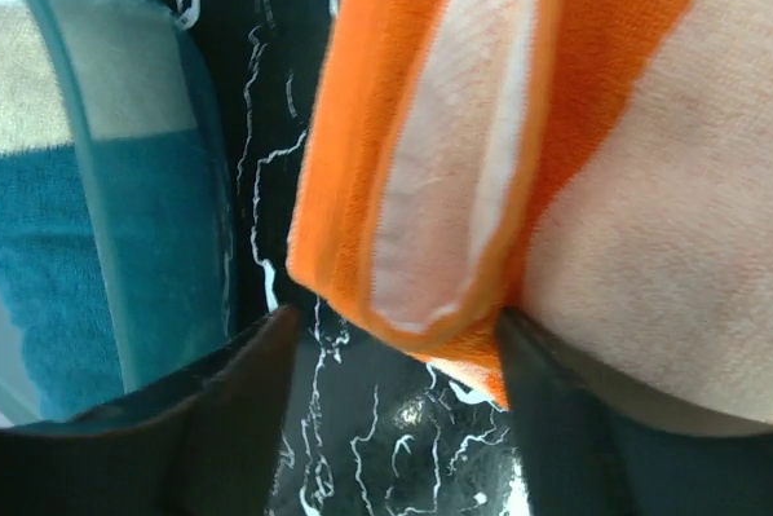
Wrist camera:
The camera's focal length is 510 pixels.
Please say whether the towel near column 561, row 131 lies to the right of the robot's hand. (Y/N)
Y
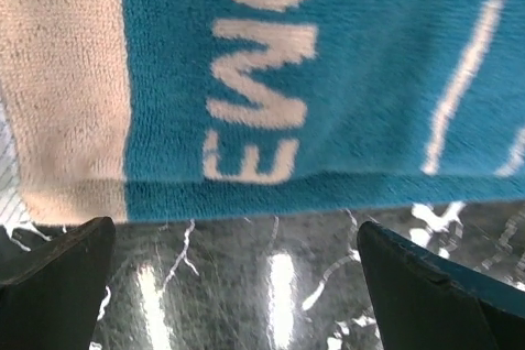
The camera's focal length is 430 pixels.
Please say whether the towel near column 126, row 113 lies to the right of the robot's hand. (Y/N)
N
